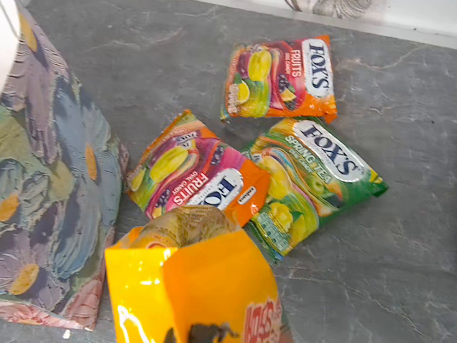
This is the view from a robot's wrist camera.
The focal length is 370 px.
Quick check: width of the orange packet seen at (279,75)?
13.1 cm.
i need the depth for the orange packet seen at (279,75)
46.9 cm.
What's the distance from my viewpoint to the yellow mango pack seen at (177,279)?
9.3 cm.
Measure the orange packet seen at (279,75) to the yellow mango pack seen at (177,279), straight line.
41.1 cm.
